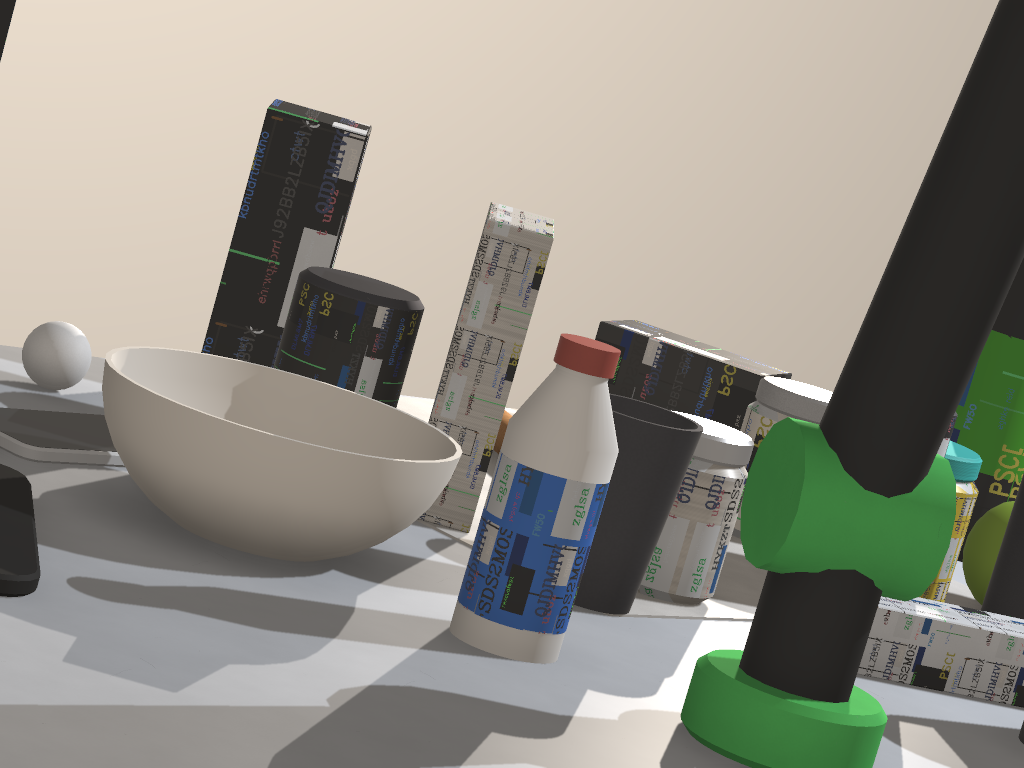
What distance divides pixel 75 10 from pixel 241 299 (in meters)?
3.72

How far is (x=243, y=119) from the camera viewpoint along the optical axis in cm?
575.4

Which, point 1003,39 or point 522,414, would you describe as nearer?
point 1003,39

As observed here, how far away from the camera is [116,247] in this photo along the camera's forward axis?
5.71m

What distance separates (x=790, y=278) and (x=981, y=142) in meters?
5.05

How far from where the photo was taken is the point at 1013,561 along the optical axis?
185.9cm

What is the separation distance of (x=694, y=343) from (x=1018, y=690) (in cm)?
56.7

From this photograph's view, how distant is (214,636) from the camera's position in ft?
4.66

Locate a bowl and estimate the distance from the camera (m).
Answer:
(264,470), 1.537 m

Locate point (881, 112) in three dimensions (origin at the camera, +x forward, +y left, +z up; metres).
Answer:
(6.412, -0.739, 0.543)

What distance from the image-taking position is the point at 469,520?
5.840ft

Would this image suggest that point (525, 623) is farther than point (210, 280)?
No

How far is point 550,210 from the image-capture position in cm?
611.0

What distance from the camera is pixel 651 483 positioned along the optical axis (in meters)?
1.66

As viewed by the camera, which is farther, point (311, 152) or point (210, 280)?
point (210, 280)

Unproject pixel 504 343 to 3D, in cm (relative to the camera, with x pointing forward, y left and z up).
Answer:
(176.5, 0.4, 2.2)

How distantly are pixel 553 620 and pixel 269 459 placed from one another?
0.513ft

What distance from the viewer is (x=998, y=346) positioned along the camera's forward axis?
2.13 m
